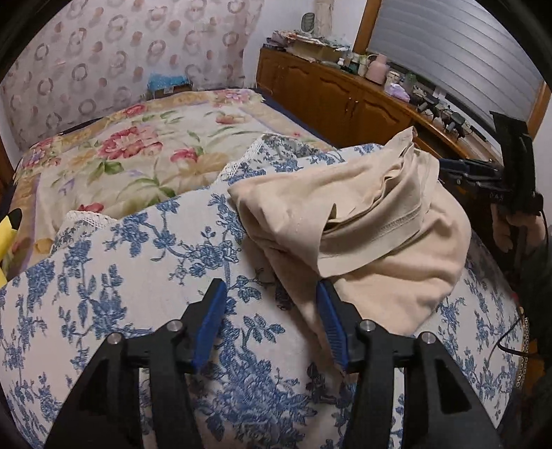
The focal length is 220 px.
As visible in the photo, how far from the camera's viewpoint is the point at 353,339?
0.071 metres

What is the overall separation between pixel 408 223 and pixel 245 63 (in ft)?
6.919

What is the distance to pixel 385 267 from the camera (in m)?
0.134

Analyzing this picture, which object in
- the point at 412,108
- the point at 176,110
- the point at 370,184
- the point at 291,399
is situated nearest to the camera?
the point at 291,399

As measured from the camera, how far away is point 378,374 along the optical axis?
50mm

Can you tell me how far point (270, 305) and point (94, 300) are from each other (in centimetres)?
13.0

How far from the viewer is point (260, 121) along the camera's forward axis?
0.895 m

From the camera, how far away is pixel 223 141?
722mm

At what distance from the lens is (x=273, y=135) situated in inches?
29.21

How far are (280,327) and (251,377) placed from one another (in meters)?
0.038

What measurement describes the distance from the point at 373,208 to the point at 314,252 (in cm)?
5.3

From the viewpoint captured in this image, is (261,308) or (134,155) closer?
(261,308)

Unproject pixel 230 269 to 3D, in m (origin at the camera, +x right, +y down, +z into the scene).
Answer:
(-0.031, 0.031, 0.146)

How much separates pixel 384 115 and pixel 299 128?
56.8 centimetres

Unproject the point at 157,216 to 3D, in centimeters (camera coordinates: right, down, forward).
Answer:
(-9.8, -0.7, 16.0)

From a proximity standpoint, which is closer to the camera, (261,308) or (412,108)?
(261,308)

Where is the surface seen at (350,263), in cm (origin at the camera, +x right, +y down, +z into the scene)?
(4.6, 2.4, 12.7)

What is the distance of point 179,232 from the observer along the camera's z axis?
15.6 centimetres

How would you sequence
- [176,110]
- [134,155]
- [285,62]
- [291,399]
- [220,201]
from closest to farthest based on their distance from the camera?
[291,399] → [220,201] → [134,155] → [176,110] → [285,62]

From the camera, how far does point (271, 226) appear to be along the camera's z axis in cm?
12.4

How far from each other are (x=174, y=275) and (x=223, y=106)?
1049mm

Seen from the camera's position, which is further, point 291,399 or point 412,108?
point 412,108

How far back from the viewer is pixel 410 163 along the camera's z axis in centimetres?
15.0
